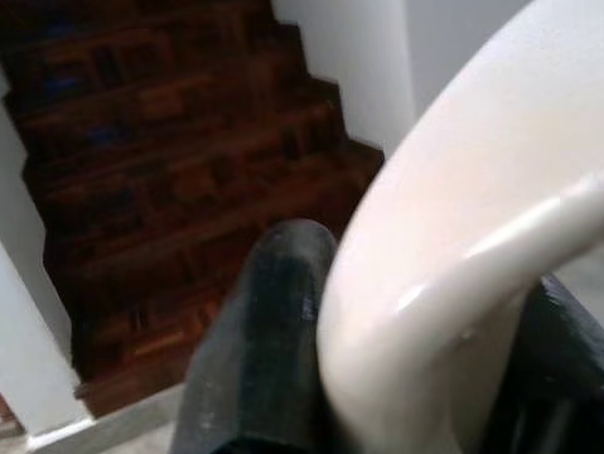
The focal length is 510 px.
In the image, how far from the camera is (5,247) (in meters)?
0.942

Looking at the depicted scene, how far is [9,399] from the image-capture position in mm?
1023

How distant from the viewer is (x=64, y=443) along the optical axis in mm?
1079

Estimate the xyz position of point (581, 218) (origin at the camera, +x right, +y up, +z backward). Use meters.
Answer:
(0.032, 0.001, -0.058)

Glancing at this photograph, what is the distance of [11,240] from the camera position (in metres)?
0.994

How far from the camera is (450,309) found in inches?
2.39

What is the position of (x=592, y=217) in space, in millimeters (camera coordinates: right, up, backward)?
(33, 1, -57)

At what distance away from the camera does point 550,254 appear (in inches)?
2.37

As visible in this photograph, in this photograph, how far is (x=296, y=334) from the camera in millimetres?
62

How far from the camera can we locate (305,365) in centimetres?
6.0

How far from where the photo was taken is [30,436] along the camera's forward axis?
1074 millimetres

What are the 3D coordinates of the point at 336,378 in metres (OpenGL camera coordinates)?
(0.004, -0.017, -0.058)
